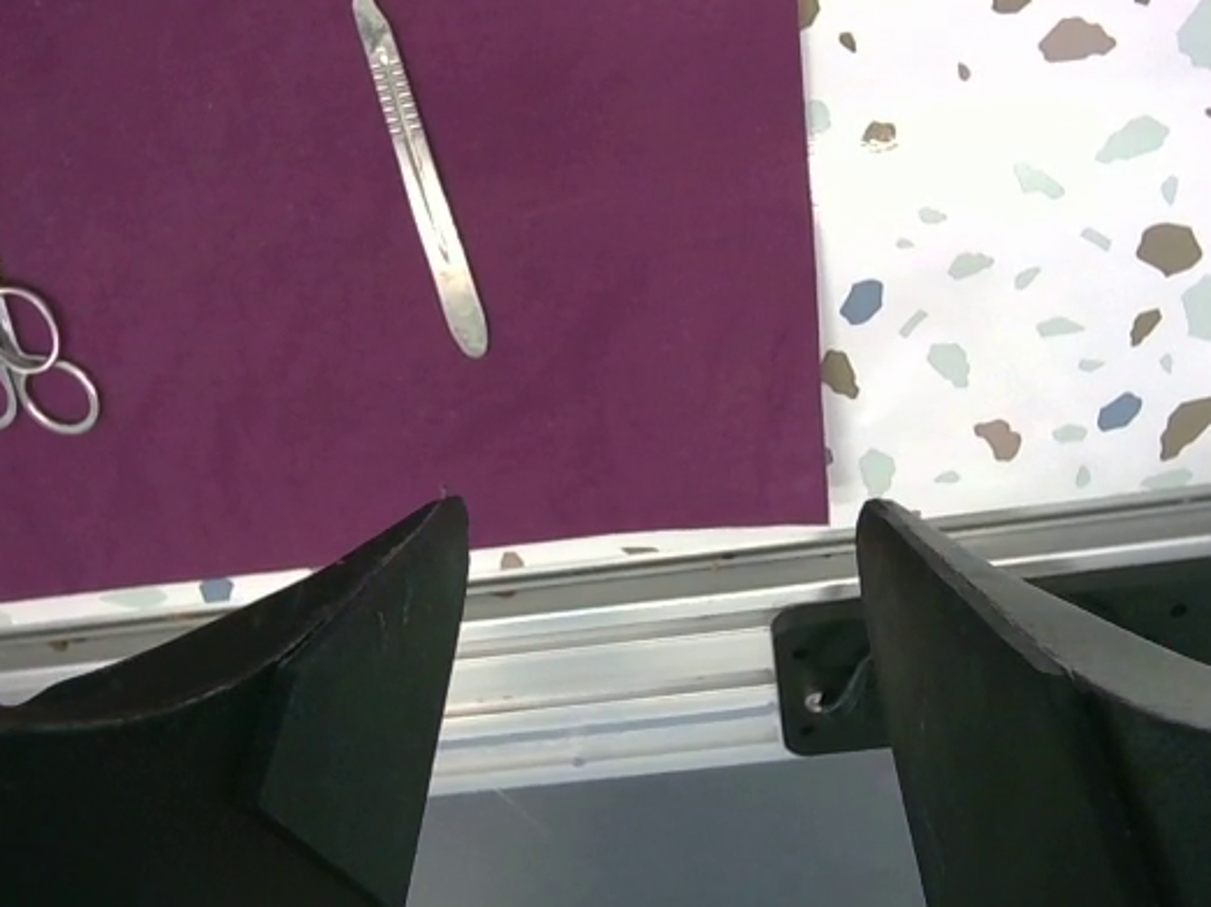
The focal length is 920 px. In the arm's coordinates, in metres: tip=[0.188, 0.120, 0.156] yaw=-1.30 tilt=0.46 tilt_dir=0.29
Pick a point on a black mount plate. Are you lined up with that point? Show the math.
Black mount plate: pixel (1205, 606)
Going straight down, the gripper lands at: (670, 278)
Offset right in the picture ≈ 0.201 m
Offset up in the picture ≈ -0.126 m
Picture right, in the arm's axes = (cos(yaw), sin(yaw)) = (cos(-1.30), sin(-1.30)) = (0.267, -0.964)
Picture up, in the arm's axes = (-sin(yaw), cos(yaw)) = (0.964, 0.267)
Move = offset right × picture right + offset up × picture up = 0.201 × (0.267, -0.964) + (-0.126) × (0.964, 0.267) = (-0.068, -0.227) m
New position = tip + move = (0.188, 0.120) + (-0.068, -0.227) = (0.120, -0.107) m
Length of the move = √((-0.068)² + (-0.227)²) = 0.237 m
Lined up (within 0.02 m)? 0.237 ≥ 0.02, so no
